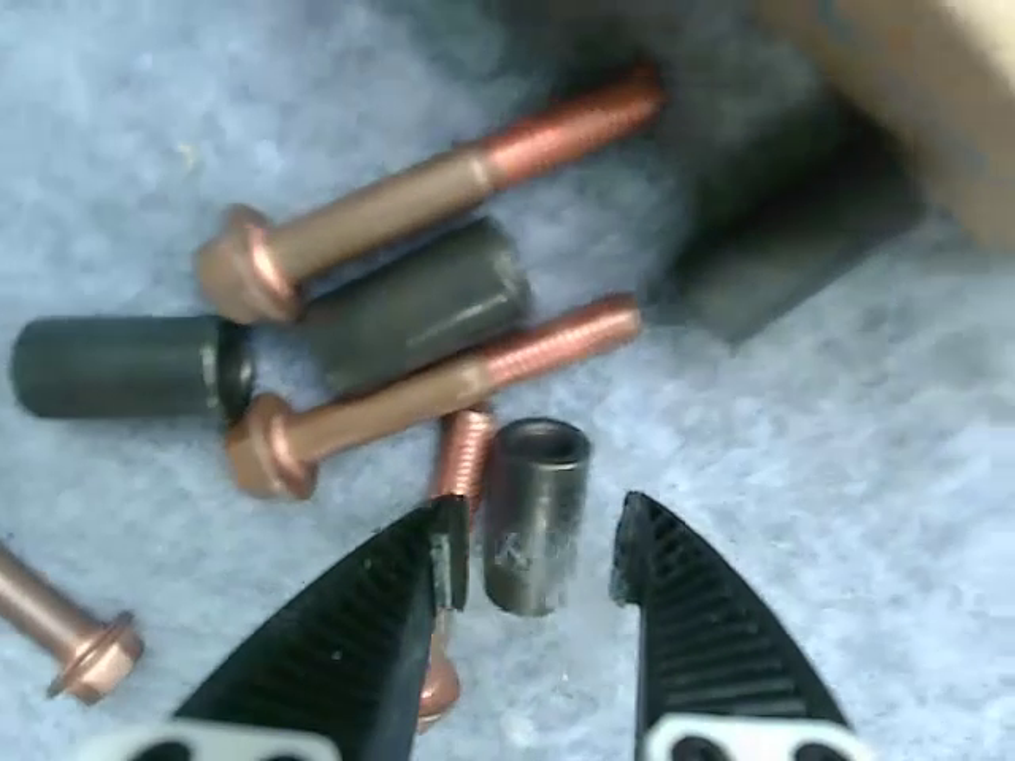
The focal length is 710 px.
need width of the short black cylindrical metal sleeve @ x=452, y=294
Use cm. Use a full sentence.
The true width of the short black cylindrical metal sleeve @ x=452, y=294 is 1.7 cm.

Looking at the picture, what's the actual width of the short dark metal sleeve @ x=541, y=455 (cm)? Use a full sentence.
Width-wise, the short dark metal sleeve @ x=541, y=455 comes in at 1.7 cm.

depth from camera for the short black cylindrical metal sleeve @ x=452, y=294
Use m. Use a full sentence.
From the viewpoint of this photo, the short black cylindrical metal sleeve @ x=452, y=294 is 0.110 m away.

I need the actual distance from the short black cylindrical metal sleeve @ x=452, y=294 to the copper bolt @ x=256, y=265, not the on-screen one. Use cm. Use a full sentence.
The Euclidean distance from the short black cylindrical metal sleeve @ x=452, y=294 to the copper bolt @ x=256, y=265 measures 3.0 cm.

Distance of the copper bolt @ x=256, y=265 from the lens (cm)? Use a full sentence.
From where the picture was taken, the copper bolt @ x=256, y=265 is about 10.8 cm away.

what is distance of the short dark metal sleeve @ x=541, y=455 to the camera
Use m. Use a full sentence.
The range from the camera to the short dark metal sleeve @ x=541, y=455 is 0.125 m.

